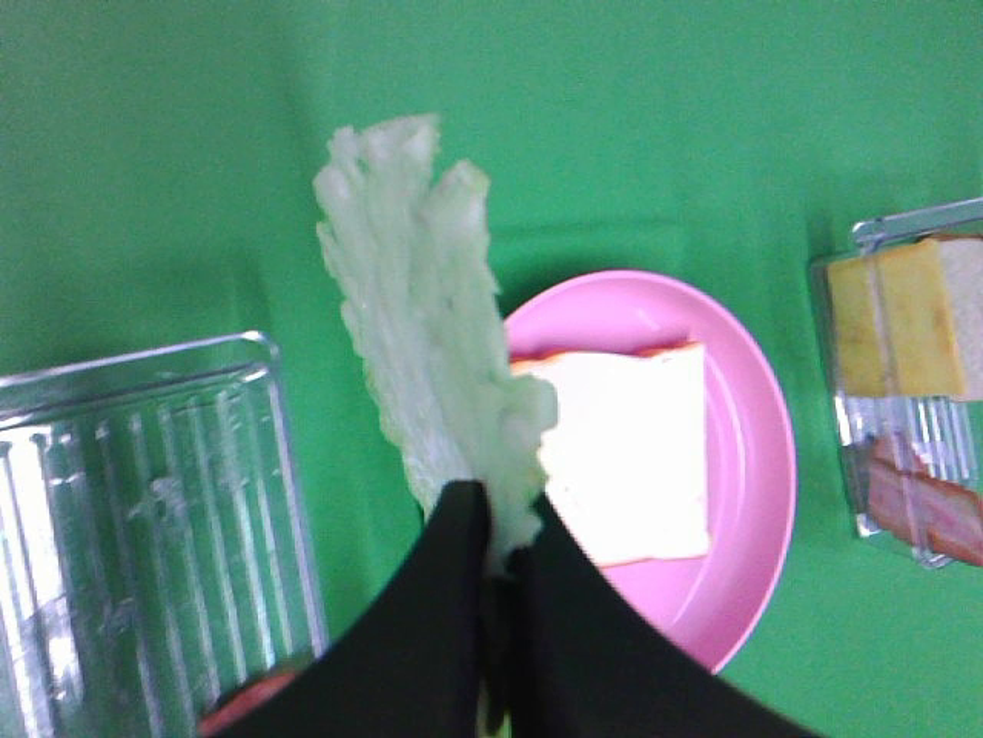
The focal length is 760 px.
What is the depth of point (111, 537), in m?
0.30
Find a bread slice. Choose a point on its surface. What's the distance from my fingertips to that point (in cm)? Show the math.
Where the fingertips would meet: pixel (488, 534), depth: about 12.1 cm
Bread slice: pixel (622, 457), depth: about 37.0 cm
Forward = object depth - fingertip depth = 37.0 - 12.1 = 24.9 cm
Right of the fingertips: about 6.5 cm
Down from the fingertips: about 2.8 cm
Total distance = sqrt(forward^2 + right^2 + down^2) = sqrt(24.9^2 + 6.5^2 + 2.8^2) = 25.9 cm
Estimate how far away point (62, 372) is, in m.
0.28
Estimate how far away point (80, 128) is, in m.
0.30
